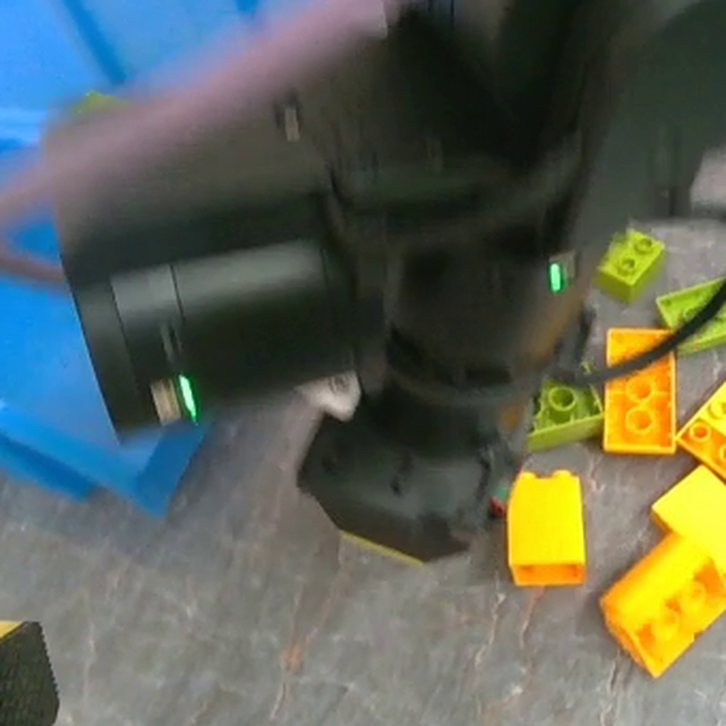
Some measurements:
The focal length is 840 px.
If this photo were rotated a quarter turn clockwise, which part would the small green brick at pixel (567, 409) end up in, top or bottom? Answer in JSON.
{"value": "bottom"}

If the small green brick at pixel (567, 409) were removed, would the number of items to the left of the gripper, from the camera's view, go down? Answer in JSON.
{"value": "no"}

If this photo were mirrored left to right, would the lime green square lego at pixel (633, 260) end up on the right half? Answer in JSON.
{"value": "no"}

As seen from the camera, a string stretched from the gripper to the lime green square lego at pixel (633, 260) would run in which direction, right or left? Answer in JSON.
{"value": "right"}

